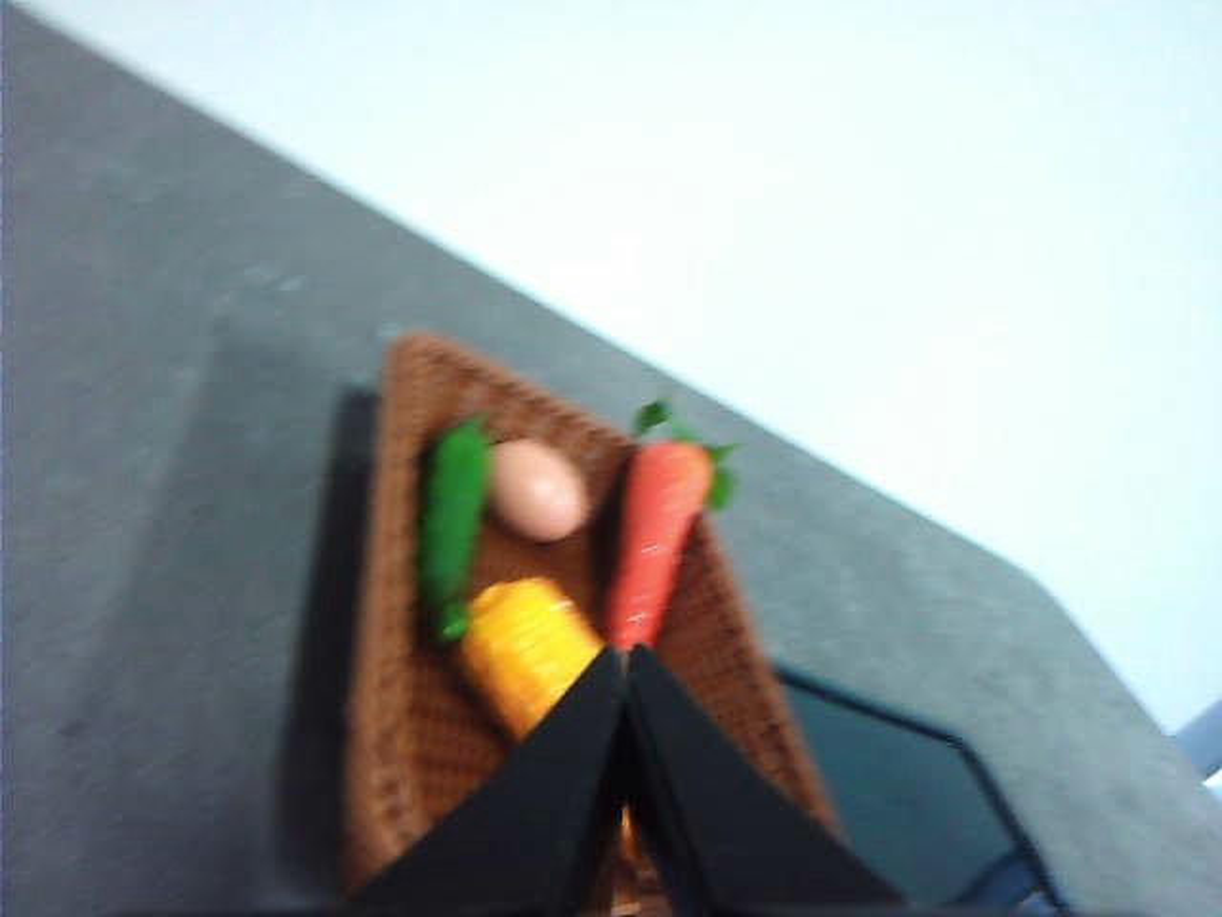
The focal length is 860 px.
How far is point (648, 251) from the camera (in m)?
0.827
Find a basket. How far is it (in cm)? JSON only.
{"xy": [392, 631], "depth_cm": 26.8}
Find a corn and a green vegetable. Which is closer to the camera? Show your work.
Corn: pixel (522, 650), depth ≈ 32.3 cm
Green vegetable: pixel (453, 516), depth ≈ 39.0 cm
Compare the depths: 32.3 < 39.0
Answer: corn
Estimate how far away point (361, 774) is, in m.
0.227
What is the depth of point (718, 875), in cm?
7.0
